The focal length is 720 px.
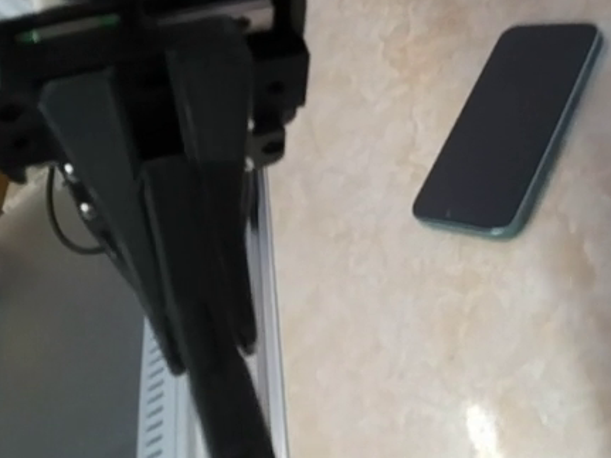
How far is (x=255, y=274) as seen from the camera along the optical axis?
1.616ft

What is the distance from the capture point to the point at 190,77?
0.18 metres

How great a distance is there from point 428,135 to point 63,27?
0.30 metres

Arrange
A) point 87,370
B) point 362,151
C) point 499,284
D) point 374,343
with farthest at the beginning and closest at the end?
point 87,370 > point 362,151 > point 374,343 > point 499,284

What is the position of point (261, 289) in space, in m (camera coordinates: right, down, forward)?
(-0.029, 0.040, 0.480)

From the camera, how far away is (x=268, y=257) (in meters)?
0.49

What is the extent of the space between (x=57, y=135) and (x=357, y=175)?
31.4 centimetres

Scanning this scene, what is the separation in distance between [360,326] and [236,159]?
23.8 cm

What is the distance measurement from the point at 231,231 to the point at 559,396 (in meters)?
0.19

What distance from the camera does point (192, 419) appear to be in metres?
0.45

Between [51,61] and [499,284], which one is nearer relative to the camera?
[51,61]

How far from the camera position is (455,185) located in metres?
0.40

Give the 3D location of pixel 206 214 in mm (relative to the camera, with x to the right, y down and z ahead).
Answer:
(-23, -3, 171)

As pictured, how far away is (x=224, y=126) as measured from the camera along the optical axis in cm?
18.4

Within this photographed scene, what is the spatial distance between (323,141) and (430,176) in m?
0.13

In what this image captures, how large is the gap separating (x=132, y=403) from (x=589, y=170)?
0.34m

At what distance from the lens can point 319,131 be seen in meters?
0.53

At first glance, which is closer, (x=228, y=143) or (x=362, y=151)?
(x=228, y=143)

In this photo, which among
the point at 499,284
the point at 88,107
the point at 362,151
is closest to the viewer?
the point at 88,107

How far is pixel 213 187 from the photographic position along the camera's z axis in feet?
0.59

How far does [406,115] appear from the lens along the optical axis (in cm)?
47.6

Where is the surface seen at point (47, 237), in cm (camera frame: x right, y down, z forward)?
(-28.1, 0.9, 76.6)

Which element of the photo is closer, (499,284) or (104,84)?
(104,84)
